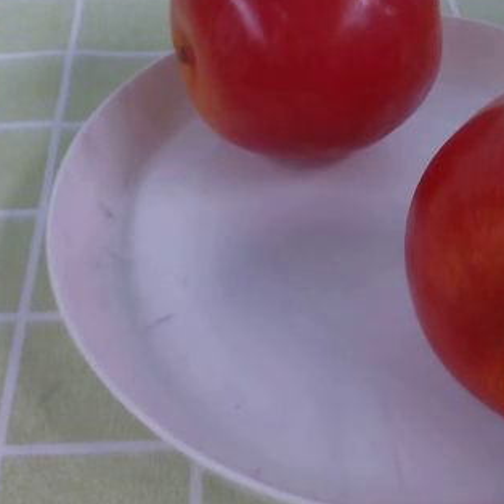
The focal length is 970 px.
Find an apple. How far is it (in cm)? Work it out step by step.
Position in the image: (307, 8)
Endpoints: (170, 20), (440, 20)
Span in the image = 440 - 170 = 270 px
Real span ≈ 7.3 cm
Depth = focal length × real span / span in the image = 970 × 7.3 / 270 = 26.2 cm
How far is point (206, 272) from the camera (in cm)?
27.4
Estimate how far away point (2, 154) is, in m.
0.316
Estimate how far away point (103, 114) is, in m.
0.300
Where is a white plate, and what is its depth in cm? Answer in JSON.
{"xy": [228, 281], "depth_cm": 27.1}
